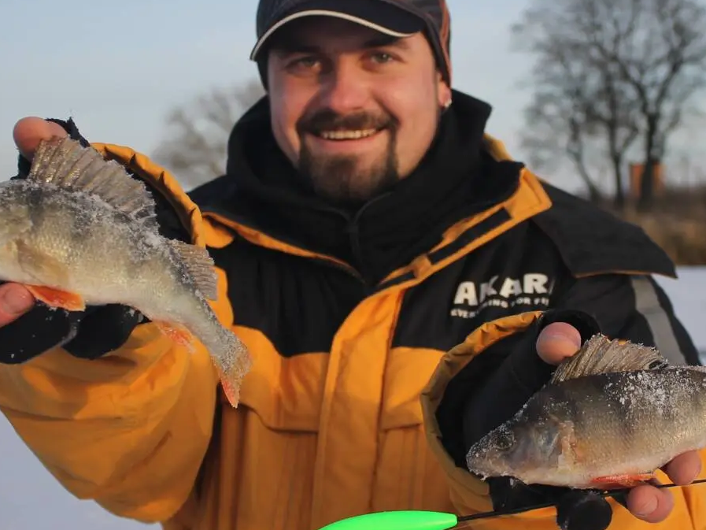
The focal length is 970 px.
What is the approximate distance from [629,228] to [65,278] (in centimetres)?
166

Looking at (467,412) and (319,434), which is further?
(319,434)

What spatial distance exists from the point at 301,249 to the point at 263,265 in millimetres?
173

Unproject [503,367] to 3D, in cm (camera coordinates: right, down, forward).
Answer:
(31, 21, 198)

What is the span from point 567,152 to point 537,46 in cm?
479

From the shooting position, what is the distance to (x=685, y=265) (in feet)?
59.3

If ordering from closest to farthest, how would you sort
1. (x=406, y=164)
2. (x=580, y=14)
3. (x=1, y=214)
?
(x=1, y=214), (x=406, y=164), (x=580, y=14)

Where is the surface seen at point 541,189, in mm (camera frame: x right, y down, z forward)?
(572, -229, 2894)

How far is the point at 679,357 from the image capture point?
2.55m

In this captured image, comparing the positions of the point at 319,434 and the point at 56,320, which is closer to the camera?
the point at 56,320

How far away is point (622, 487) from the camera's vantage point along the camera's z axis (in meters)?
1.85

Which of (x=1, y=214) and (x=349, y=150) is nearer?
(x=1, y=214)

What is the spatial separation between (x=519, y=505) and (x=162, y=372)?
0.88 metres

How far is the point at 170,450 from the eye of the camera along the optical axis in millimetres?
2529

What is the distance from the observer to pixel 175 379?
229 cm

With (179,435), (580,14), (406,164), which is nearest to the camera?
(179,435)

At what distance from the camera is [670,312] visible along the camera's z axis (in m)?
2.66

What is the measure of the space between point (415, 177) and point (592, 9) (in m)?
39.7

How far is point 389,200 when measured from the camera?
2.86 metres

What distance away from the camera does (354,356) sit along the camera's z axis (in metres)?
2.59

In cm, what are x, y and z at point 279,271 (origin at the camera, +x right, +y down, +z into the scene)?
(-22, 2, 293)

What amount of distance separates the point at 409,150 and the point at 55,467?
4.49 ft

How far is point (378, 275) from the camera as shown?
9.23 feet
